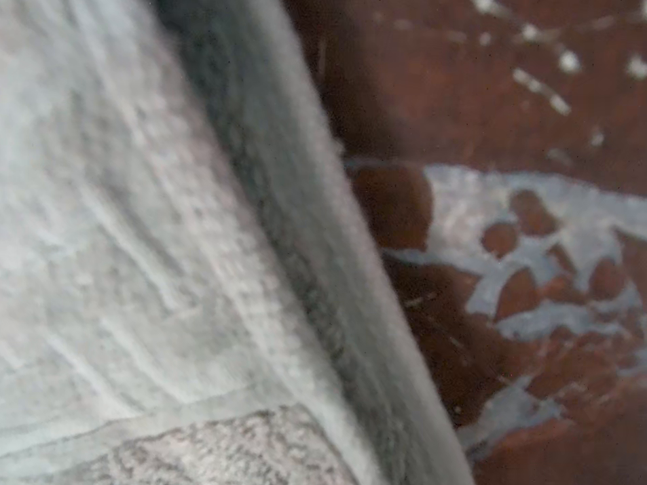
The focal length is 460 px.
**In three-dimensional space, how far apart are the spot at pixel (569, 268) and the spot at pixel (402, 169)?
[A] 2.6 centimeters [B] 3.9 centimeters**
[A] 2.6 centimeters

**Would you say the spot at pixel (514, 218) is behind the spot at pixel (341, 469), depth-wise, from the camera's view?
[A] No [B] Yes**
[A] No

**Say the depth of the spot at pixel (286, 432).
[A] 8.2 centimeters [B] 14.6 centimeters**
[A] 8.2 centimeters

**How far away does the spot at pixel (573, 450) sit from the point where this was shot?
[A] 6.8 centimeters [B] 24.7 centimeters [C] 13.0 centimeters**
[A] 6.8 centimeters

**What is the Euclidean distance between the spot at pixel (573, 450) and the spot at pixel (341, 469)?
[A] 6.4 centimeters [B] 4.1 centimeters**
[B] 4.1 centimeters

**Report the depth value at the spot at pixel (569, 268).
[A] 5.9 centimeters [B] 8.5 centimeters**
[A] 5.9 centimeters

